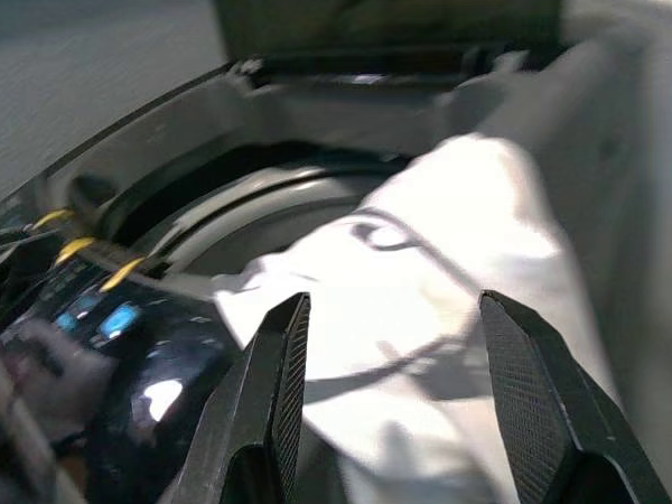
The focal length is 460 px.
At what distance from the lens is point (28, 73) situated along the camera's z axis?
22.24 inches

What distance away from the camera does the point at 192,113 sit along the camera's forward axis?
54.3cm

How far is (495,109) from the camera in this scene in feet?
0.914

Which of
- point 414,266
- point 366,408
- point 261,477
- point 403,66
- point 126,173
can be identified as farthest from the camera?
point 126,173

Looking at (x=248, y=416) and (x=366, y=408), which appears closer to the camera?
(x=248, y=416)

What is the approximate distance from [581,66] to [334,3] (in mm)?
252

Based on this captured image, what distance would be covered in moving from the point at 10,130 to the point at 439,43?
1.738ft

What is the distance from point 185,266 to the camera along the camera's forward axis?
1.806ft

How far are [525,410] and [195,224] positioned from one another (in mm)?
527

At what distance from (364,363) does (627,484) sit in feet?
0.346

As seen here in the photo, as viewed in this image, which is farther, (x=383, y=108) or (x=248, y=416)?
(x=383, y=108)

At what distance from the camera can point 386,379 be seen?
15.7 cm

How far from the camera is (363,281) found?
0.186m

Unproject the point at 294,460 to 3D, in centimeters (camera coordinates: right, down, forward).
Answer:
(-0.8, 3.9, 8.5)

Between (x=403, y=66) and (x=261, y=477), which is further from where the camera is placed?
(x=403, y=66)

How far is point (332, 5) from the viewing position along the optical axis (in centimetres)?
44.2

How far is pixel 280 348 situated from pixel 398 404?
0.080 metres

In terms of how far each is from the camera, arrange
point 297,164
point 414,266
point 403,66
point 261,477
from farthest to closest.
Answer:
point 297,164, point 403,66, point 414,266, point 261,477

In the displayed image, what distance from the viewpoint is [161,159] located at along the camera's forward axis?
0.530 meters

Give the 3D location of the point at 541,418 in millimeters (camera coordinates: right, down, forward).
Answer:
(34, 28, 76)

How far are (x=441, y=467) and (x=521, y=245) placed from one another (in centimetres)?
9.1

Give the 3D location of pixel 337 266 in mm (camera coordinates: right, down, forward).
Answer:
(1, 6, 196)

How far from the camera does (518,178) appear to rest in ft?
0.695
